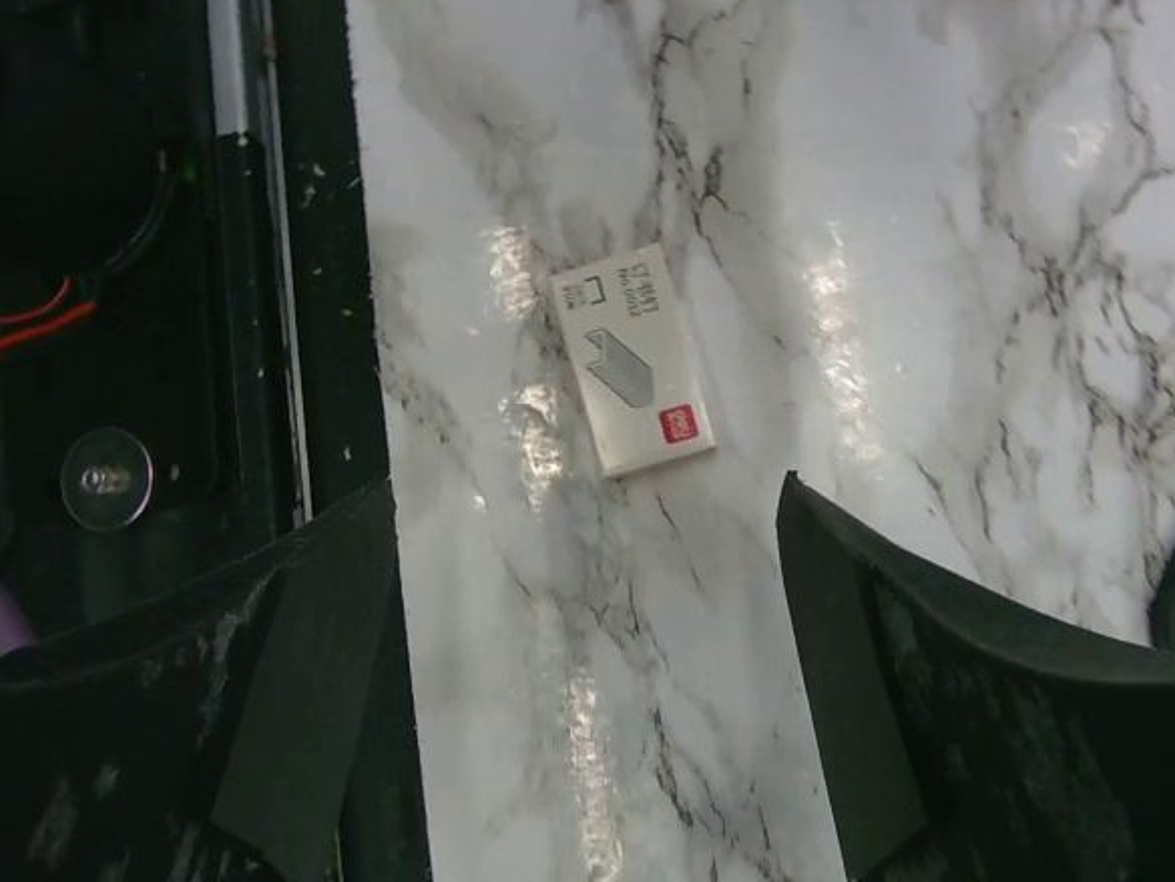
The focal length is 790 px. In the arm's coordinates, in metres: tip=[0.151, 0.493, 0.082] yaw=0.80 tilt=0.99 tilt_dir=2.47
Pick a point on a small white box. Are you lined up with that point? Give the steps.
Small white box: pixel (631, 386)
Where the gripper would land if lowered vertically: (627, 504)
Error right in the image ~ 0.004 m
Error up in the image ~ 0.029 m
Image right, in the arm's axes = (cos(yaw), sin(yaw)) = (cos(0.80), sin(0.80)) = (0.697, 0.717)
Image up, in the arm's axes = (-sin(yaw), cos(yaw)) = (-0.717, 0.697)
Move = error right * image right + error up * image up = 0.004 * (0.697, 0.717) + 0.029 * (-0.717, 0.697) = (-0.018, 0.023) m
Target = tip + move = (0.151, 0.493) + (-0.018, 0.023) = (0.133, 0.516) m
Distance to move = sqrt((-0.018)**2 + 0.023**2) = 0.029 m
Lined up (within 0.02 m)? 0.029 >= 0.02, so no
